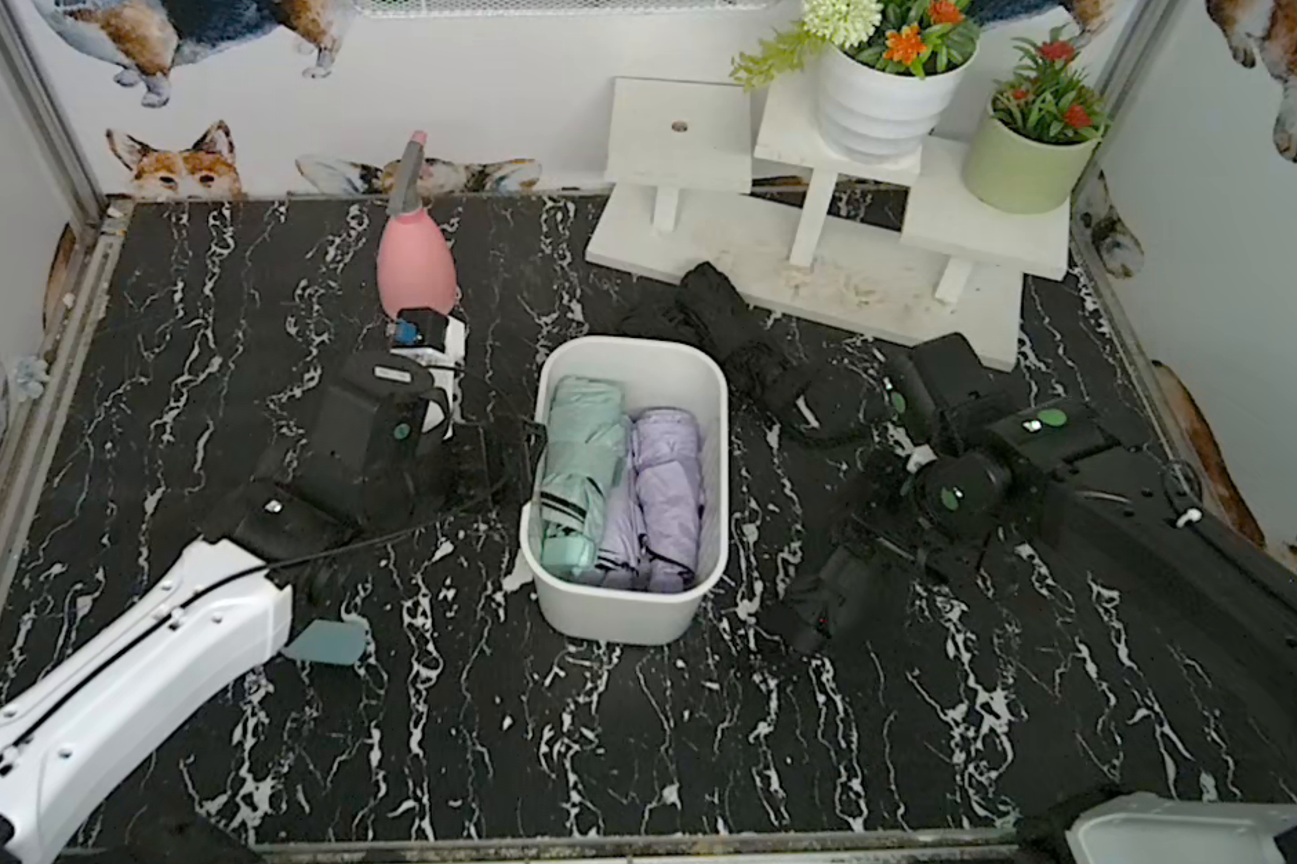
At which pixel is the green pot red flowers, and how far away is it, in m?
(1030, 144), 0.931 m
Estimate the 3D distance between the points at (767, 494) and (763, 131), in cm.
34.8
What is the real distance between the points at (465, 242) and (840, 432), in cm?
46.9
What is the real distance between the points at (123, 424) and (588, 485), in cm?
49.0
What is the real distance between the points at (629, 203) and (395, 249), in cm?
30.3
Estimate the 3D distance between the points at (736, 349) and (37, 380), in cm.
75.3
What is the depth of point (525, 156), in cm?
125.4
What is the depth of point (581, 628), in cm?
88.7
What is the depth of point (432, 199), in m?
1.256
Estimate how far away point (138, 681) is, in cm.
48.9
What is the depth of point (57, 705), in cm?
46.6
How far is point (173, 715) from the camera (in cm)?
50.9
